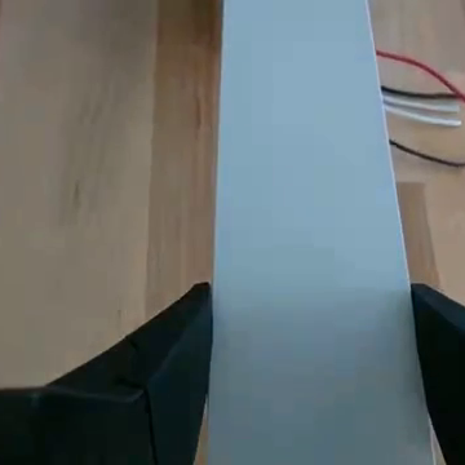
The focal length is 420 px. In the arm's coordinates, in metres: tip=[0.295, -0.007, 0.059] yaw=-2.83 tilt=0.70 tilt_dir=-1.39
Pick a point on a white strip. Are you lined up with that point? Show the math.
White strip: at (317, 399)
Spot straight below the gripper: (313, 305)
Error right in the picture ≈ -0.003 m
Error up in the picture ≈ -0.022 m
Picture right, in the arm's axes = (cos(yaw), sin(yaw)) = (cos(-2.83), sin(-2.83)) = (-0.952, -0.307)
Picture up, in the arm's axes = (-sin(yaw), cos(yaw)) = (0.307, -0.952)
Move = error right × picture right + error up × picture up = -0.003 × (-0.952, -0.307) + (-0.022) × (0.307, -0.952) = (-0.004, 0.022) m
Goal = tip + move = (0.295, -0.007) + (-0.004, 0.022) = (0.291, 0.015) m
Length of the move = √((-0.004)² + 0.022²) = 0.022 m
Lined up (within 0.02 m)? 0.022 ≥ 0.02, so no
